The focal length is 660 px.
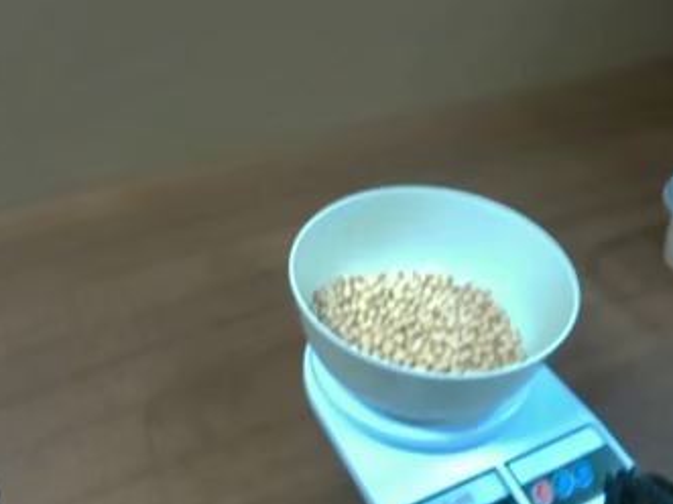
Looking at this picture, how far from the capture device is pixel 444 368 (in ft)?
1.247

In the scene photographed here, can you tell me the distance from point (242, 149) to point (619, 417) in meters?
0.431

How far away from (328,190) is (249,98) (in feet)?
0.401

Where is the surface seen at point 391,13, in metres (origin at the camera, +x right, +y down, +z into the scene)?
(0.055, -0.240, 0.671)

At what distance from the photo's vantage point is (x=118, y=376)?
17.47 inches

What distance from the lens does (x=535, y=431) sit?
1.293ft

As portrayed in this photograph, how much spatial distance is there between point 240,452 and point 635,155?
0.526 meters

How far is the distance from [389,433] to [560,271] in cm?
13.9

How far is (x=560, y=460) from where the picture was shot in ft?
1.254

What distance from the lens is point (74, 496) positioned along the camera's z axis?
374mm

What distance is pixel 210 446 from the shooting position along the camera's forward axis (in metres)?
0.404

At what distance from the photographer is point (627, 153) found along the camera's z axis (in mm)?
703

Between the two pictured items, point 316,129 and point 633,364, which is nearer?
point 633,364

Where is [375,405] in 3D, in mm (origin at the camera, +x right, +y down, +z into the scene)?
(21, 86, 367)

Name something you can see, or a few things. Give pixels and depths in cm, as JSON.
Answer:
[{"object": "bowl", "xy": [434, 267], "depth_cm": 46.8}]

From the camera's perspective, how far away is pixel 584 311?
0.511 meters

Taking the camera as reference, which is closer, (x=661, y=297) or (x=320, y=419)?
(x=320, y=419)

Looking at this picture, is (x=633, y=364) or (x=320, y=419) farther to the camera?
(x=633, y=364)
